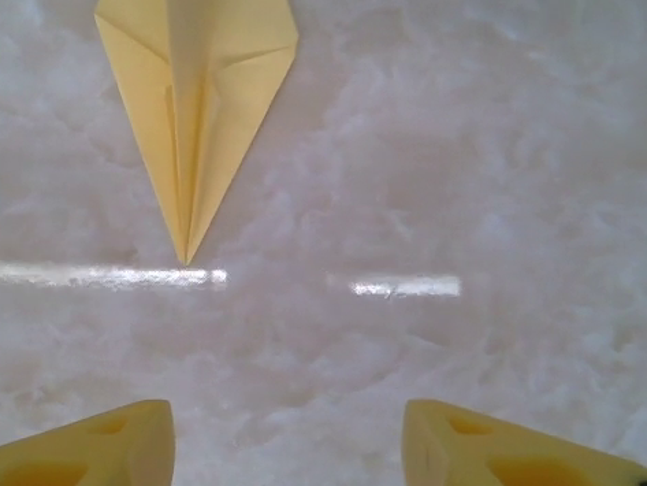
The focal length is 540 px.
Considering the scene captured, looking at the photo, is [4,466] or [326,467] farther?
[326,467]

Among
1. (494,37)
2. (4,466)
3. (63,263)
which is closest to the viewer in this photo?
(4,466)

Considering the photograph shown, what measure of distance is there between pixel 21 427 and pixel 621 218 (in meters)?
0.34

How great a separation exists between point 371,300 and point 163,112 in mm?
148

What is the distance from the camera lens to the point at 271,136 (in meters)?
0.28

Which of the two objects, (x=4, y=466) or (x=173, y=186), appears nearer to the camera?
(x=4, y=466)

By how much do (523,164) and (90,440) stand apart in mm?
274

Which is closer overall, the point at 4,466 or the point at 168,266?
the point at 4,466

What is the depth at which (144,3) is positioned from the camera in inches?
10.74

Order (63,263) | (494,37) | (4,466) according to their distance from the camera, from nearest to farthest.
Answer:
(4,466), (63,263), (494,37)

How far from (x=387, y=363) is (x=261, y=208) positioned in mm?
106

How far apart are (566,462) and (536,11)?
0.942 ft

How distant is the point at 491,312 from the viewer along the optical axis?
0.976 feet

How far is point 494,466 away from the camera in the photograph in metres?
0.07

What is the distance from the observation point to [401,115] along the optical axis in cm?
29.0

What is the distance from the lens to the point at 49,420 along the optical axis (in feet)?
0.89

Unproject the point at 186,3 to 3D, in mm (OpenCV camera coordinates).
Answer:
(-73, -127, 275)

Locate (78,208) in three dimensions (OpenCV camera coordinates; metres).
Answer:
(-0.128, -0.018, 0.272)

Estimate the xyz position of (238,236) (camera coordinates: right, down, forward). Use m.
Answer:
(-0.045, -0.004, 0.282)

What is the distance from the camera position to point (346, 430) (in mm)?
290

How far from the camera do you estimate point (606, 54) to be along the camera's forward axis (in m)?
0.30

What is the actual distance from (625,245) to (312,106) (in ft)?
0.62

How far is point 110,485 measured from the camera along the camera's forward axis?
6.4 centimetres
